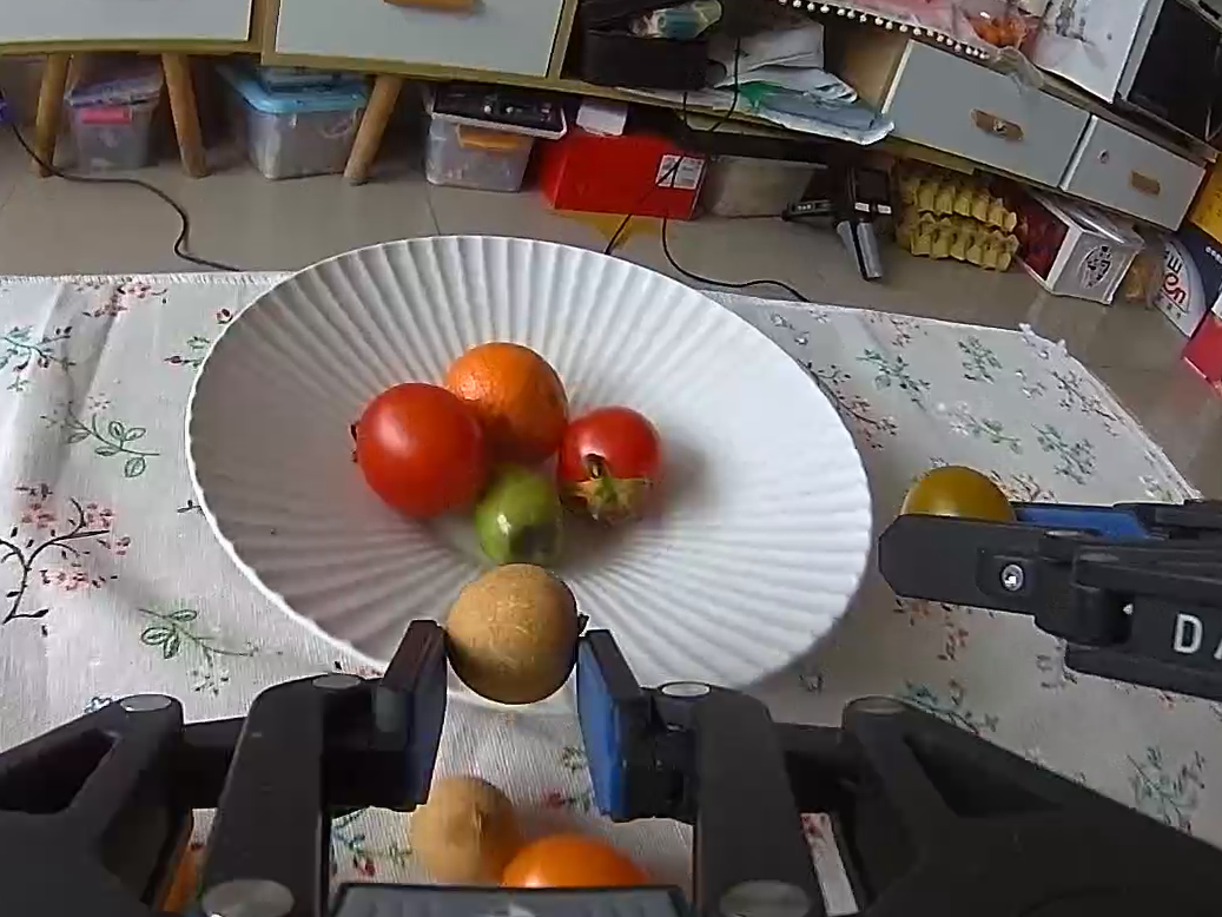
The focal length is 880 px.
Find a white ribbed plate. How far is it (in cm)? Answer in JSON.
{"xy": [747, 555], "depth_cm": 26.0}
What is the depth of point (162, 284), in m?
0.349
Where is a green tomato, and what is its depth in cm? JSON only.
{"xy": [519, 513], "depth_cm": 25.1}
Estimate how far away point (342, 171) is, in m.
1.191
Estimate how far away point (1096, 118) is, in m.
1.274
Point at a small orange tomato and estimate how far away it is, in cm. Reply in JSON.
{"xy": [557, 858], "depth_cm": 18.1}
